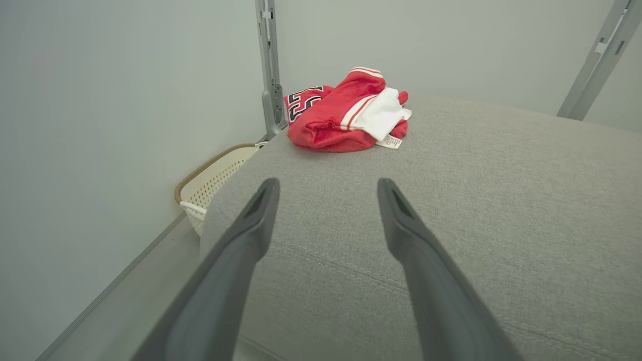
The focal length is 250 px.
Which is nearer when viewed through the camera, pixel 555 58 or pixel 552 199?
pixel 552 199

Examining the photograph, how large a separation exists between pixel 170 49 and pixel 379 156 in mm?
491

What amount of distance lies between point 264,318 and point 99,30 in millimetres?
495

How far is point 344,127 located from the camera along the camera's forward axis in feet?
1.115

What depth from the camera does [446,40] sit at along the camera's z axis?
2.386 feet

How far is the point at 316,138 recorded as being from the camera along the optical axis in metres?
0.320

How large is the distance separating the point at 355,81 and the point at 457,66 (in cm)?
53.0

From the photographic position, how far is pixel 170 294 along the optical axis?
1.915ft

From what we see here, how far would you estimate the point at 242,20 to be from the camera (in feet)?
2.305

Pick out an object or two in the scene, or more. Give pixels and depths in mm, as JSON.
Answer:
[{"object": "garment", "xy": [346, 112], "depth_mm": 357}]

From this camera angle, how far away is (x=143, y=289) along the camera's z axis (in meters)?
0.521

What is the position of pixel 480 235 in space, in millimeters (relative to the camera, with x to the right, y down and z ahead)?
(153, 61, 230)

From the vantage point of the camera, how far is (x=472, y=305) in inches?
2.18

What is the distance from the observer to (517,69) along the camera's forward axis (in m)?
0.693

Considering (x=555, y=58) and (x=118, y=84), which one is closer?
(x=118, y=84)

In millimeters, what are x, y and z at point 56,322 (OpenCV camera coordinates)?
(-436, 249, 372)

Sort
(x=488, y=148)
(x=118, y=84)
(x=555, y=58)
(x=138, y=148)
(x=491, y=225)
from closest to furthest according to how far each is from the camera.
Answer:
(x=491, y=225) → (x=488, y=148) → (x=118, y=84) → (x=138, y=148) → (x=555, y=58)

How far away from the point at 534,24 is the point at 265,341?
0.950 m
